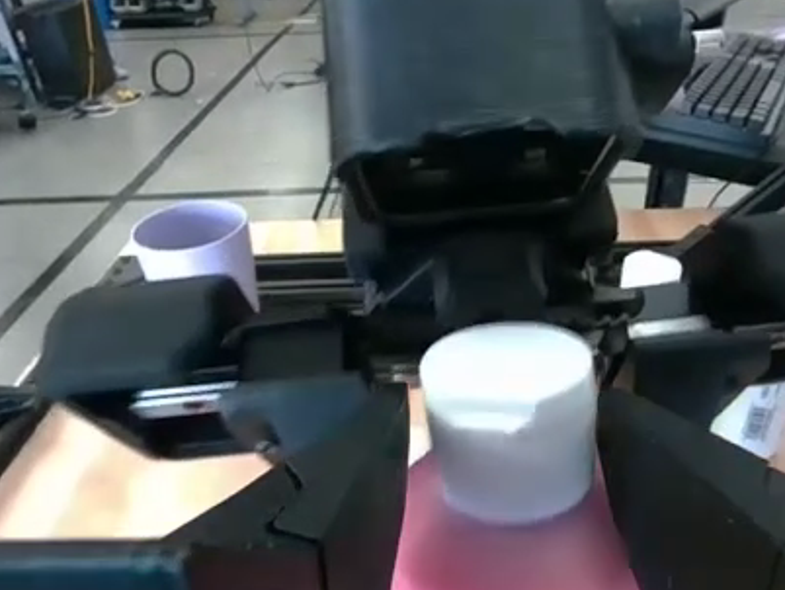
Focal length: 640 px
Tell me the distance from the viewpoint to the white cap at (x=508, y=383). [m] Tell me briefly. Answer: Measured from the camera, the white cap at (x=508, y=383) is 0.093 metres away.
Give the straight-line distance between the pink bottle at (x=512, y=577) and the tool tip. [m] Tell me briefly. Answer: The distance from the fingertips to the pink bottle at (x=512, y=577) is 0.027 metres.
